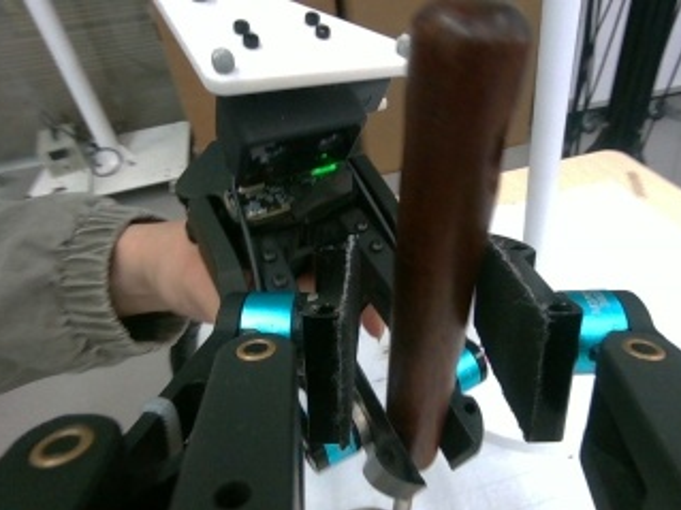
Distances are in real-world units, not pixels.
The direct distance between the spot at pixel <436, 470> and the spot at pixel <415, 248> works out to 0.278 meters.
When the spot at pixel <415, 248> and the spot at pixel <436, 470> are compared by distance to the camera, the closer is the spot at pixel <415, 248>.
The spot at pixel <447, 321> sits 0.091 meters from the camera.
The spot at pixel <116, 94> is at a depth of 2.311 meters.
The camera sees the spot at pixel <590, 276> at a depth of 0.425 meters.
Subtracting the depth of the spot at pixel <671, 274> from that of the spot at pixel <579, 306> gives -0.347 meters.
